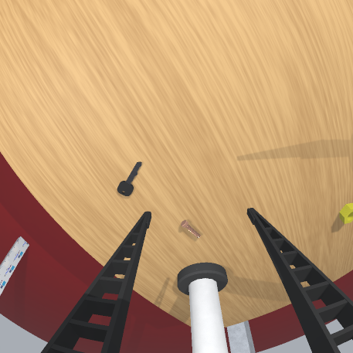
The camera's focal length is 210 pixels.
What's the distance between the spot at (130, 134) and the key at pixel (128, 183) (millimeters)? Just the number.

61

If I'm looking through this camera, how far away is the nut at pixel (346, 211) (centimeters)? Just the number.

27.5

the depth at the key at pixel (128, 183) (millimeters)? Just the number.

253

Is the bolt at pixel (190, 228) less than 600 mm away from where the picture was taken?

Yes

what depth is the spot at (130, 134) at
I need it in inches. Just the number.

8.9

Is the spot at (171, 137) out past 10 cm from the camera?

Yes

